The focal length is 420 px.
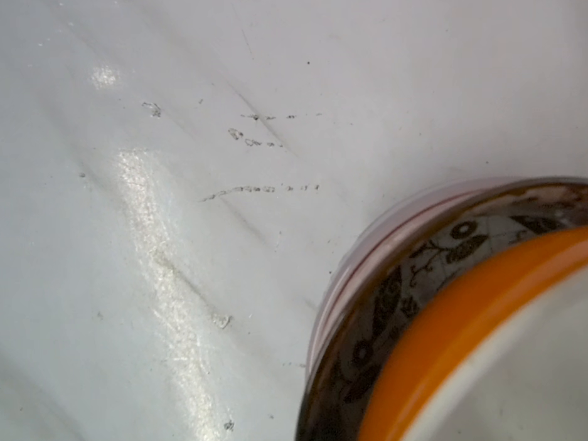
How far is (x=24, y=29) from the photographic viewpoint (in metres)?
0.184

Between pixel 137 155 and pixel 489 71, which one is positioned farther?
pixel 137 155

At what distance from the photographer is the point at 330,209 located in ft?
0.590

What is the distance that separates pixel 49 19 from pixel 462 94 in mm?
170

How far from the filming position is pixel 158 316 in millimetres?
196

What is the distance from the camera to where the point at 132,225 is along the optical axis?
0.191 m

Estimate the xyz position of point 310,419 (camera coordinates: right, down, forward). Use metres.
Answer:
(0.004, 0.039, 0.092)

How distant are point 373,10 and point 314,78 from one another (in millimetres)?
35

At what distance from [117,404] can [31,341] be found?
0.044 meters

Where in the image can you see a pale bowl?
(353, 261)

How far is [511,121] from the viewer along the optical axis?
0.165m

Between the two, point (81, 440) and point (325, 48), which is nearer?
point (325, 48)

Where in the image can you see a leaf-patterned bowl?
(427, 261)

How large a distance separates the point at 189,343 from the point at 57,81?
0.116m

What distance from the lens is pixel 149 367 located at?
201mm

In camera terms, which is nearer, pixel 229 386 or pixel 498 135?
pixel 498 135

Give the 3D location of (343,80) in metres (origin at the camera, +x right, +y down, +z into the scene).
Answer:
(0.022, -0.055, 0.171)

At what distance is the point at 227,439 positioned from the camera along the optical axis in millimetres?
201

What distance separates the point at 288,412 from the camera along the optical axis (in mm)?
196
